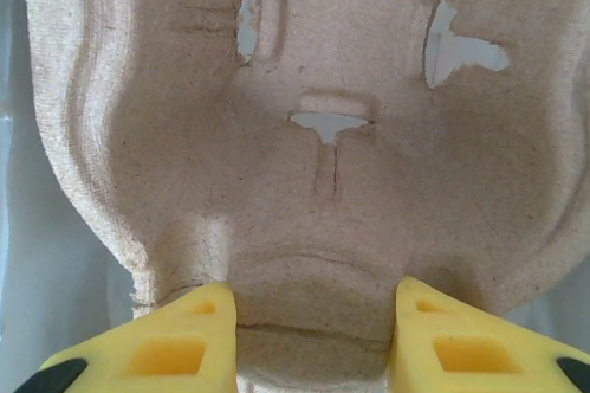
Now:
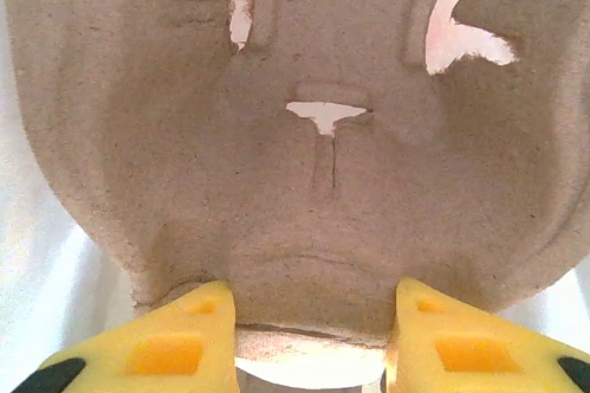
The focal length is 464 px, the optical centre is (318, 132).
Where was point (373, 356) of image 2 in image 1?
moved
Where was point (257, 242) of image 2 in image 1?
moved
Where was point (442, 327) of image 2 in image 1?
on the gripper
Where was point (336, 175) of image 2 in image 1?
moved
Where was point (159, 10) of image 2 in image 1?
moved
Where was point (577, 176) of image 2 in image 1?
moved
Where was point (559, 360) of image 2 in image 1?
on the gripper
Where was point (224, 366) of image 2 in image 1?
on the gripper
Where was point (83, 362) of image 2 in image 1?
on the gripper
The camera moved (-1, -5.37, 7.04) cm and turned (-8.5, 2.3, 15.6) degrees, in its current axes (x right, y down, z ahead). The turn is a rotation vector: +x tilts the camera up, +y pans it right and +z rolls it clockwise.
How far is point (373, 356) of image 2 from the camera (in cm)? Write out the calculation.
In image 1: it moved, so can't triangulate
Depth ≈ 8.8 cm
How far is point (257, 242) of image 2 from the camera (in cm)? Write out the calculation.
In image 1: it moved, so can't triangulate
Depth ≈ 8.8 cm
